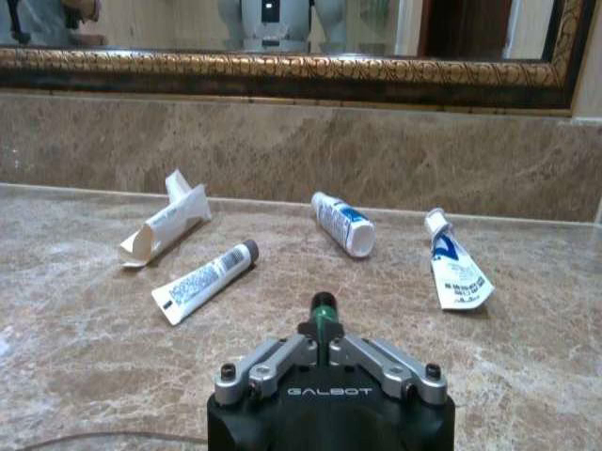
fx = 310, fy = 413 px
How far away from the viewer does the green tube @ x=323, y=315 sit? Answer in a sentence.
I'd estimate 23.3 cm.
Which has more distance from the camera: pixel x=197, y=204 or pixel x=109, y=134? Answer in a sentence.
Pixel x=109, y=134 lies farther out.
What distance separates the green tube @ x=323, y=315 from pixel x=194, y=159? Tell me briefly.
approx 37.8 cm
How far away from the viewer does pixel x=534, y=83 sit? Answer in a sentence.
It's roughly 43.9 cm from the lens.
